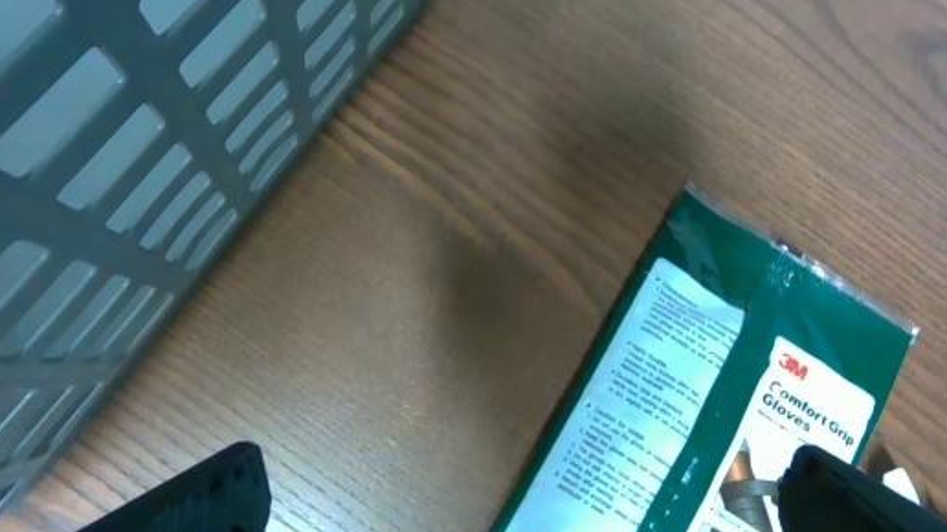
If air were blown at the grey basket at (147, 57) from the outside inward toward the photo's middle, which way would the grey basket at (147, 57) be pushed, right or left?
Right
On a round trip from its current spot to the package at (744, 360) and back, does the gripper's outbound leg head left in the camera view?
No
